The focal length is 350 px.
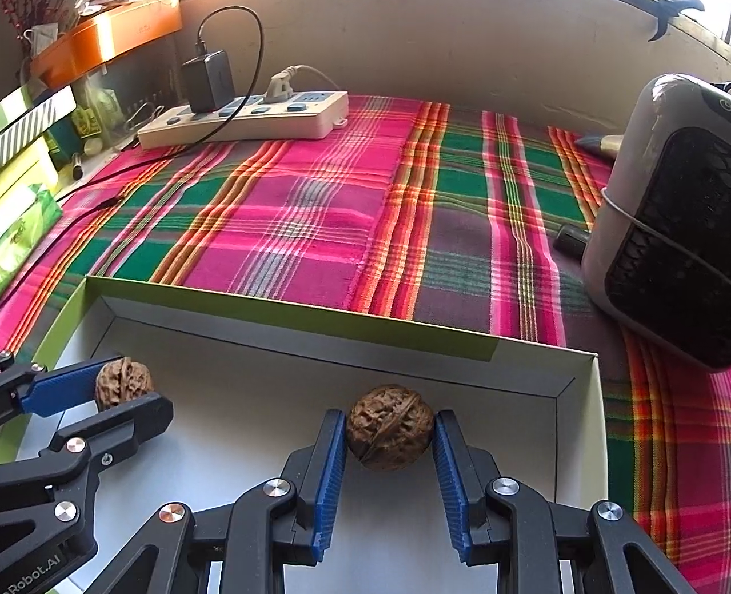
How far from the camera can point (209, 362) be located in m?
0.147

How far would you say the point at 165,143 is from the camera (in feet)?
1.096

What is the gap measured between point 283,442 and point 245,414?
2.0 centimetres

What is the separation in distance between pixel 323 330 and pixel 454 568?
9.8 centimetres

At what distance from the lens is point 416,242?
19.5cm

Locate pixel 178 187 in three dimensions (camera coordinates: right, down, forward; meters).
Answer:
(-0.160, -0.096, 0.261)

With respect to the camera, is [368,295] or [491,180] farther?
[491,180]

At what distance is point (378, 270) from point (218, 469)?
121mm

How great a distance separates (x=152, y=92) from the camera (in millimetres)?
419

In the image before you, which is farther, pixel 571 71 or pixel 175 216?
pixel 571 71

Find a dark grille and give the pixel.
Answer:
(709, 223)

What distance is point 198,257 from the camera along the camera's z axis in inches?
7.73

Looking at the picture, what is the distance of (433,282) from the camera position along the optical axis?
17.5 centimetres

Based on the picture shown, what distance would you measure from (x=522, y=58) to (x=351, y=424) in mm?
447

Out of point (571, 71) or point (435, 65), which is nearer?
point (571, 71)

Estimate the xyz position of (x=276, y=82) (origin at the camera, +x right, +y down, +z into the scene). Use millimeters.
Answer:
(-92, -220, 303)

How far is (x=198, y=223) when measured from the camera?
0.220 metres

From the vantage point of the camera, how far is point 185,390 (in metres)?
0.138
